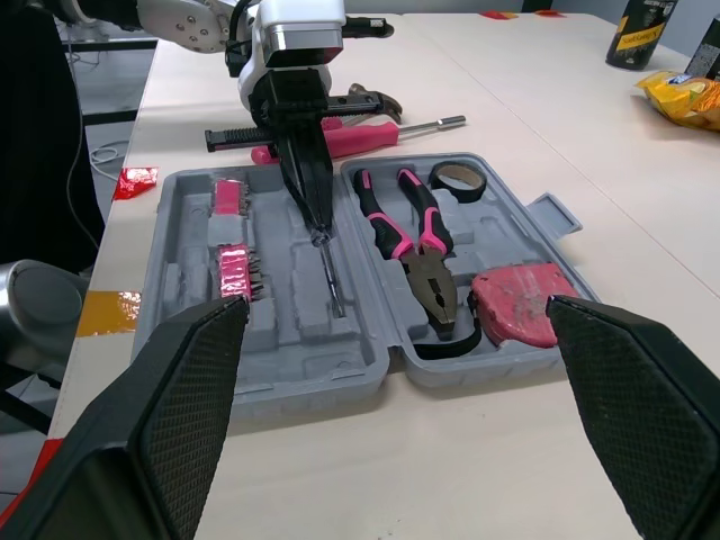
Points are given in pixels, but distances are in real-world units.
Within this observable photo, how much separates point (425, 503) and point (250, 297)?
0.445 ft

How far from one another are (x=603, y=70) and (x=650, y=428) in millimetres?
693

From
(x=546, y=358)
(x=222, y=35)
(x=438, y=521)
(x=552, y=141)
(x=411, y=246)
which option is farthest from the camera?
(x=552, y=141)

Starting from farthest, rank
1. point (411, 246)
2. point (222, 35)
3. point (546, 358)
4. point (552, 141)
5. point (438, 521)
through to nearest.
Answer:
point (552, 141), point (222, 35), point (411, 246), point (546, 358), point (438, 521)

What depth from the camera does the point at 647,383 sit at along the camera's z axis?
0.068 meters

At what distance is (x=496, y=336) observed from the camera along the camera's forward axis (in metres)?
0.236

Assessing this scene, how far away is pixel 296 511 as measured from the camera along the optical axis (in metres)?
0.179

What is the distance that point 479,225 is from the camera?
30.8 centimetres

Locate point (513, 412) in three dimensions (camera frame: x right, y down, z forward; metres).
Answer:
(0.075, 0.073, 0.216)

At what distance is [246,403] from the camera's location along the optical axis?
193 mm

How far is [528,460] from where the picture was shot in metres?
0.200

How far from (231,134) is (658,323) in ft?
0.959

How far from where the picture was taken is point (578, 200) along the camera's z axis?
0.360 m

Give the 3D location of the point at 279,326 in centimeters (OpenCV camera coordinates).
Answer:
(-4.5, 3.2, 23.4)

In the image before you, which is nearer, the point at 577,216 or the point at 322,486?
the point at 322,486

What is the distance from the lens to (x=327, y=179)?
0.298 meters

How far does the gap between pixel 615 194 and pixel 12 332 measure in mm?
488

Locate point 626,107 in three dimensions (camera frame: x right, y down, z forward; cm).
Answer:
(31.7, -19.2, 52.0)

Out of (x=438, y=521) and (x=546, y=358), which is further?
(x=546, y=358)

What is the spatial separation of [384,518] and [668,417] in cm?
14.7

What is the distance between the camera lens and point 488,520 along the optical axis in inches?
7.11

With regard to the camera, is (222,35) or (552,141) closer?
(222,35)

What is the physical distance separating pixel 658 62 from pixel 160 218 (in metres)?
0.713
